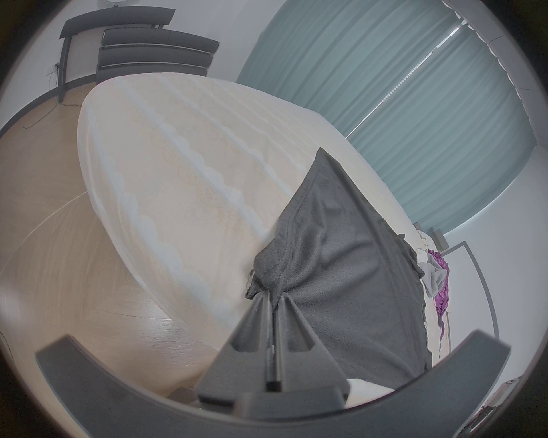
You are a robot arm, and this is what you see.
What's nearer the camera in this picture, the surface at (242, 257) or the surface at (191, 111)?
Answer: the surface at (242, 257)
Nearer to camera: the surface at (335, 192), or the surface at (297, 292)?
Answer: the surface at (297, 292)
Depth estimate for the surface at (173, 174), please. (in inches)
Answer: about 4.5 inches
